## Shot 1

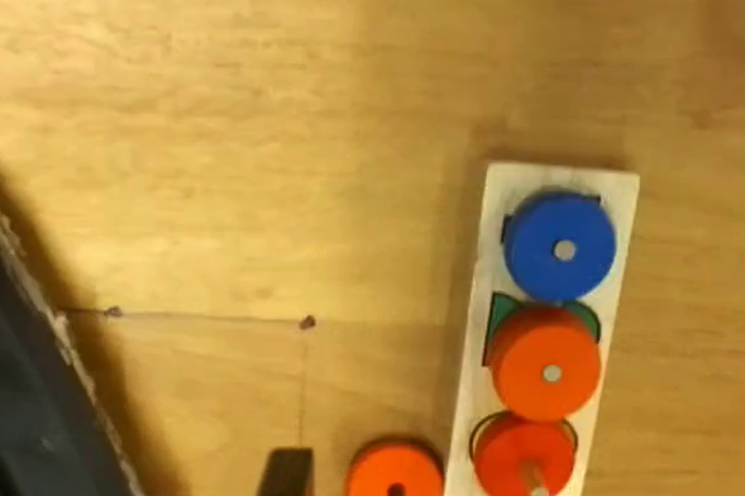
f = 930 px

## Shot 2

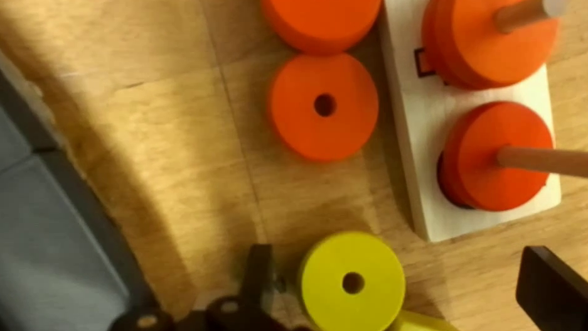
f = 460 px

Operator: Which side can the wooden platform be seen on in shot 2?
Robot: Right.
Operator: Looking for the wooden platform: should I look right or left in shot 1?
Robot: Left.
